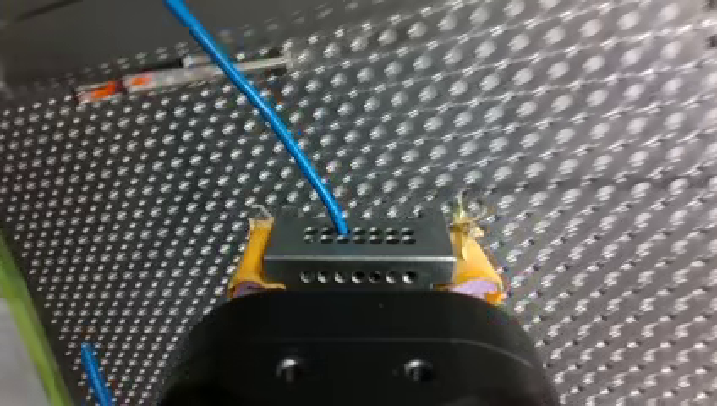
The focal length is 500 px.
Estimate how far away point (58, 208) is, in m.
0.492
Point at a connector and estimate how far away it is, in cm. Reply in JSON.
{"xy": [359, 264], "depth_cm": 11.4}
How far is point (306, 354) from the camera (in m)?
0.075
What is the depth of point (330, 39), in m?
0.345
